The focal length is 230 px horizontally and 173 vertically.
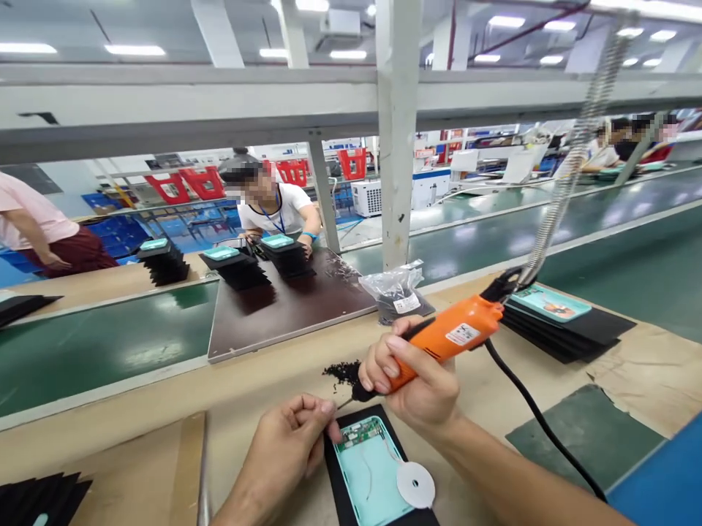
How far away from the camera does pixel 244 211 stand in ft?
4.218

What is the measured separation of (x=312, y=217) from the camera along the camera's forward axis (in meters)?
1.083

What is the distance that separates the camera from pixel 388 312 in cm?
48.5

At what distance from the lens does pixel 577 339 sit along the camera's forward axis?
358 mm

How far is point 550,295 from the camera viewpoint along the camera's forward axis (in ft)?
1.451

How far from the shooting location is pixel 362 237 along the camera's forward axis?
113.3cm

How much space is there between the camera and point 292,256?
0.720 meters

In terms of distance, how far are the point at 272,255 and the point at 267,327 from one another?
11.15 inches

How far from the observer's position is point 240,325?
2.003ft

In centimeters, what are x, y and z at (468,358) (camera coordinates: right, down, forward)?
(18.7, 20.3, 36.5)

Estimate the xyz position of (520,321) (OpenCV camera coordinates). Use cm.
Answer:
(32.1, 14.8, 43.6)

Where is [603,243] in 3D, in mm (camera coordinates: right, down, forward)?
(900, -91, 830)

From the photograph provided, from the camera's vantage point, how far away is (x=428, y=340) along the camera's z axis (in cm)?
21.4
